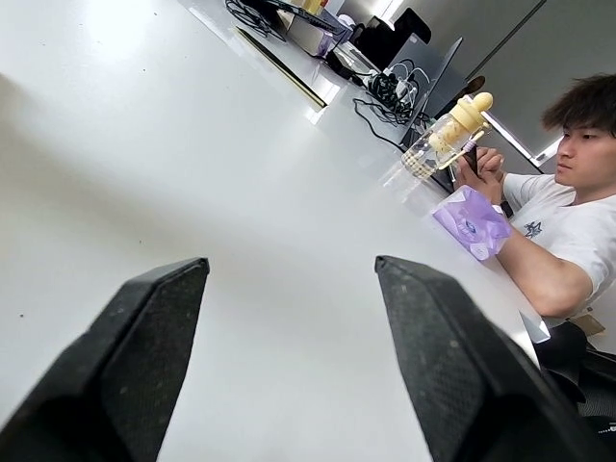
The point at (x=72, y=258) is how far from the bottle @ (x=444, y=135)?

63.6 cm

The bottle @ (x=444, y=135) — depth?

58.5 cm

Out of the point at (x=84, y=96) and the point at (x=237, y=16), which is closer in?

The point at (x=84, y=96)

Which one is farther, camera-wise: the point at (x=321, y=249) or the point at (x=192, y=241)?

The point at (x=321, y=249)

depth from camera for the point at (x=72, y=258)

13.9 cm

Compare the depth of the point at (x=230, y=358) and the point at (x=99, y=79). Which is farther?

The point at (x=99, y=79)

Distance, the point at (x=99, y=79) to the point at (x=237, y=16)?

47.6 cm

